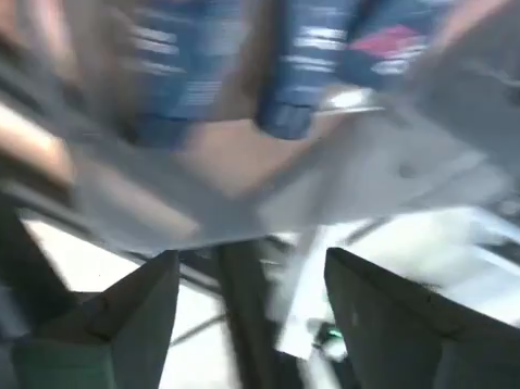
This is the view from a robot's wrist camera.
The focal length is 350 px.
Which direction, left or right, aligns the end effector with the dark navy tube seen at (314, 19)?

Right.

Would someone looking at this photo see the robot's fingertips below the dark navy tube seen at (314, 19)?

Yes.

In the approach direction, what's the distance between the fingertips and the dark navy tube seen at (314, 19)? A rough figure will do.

2 inches.

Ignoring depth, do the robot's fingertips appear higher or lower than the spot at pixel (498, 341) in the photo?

Higher.

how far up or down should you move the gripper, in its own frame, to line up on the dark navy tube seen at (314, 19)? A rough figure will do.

Up: 3 inches.

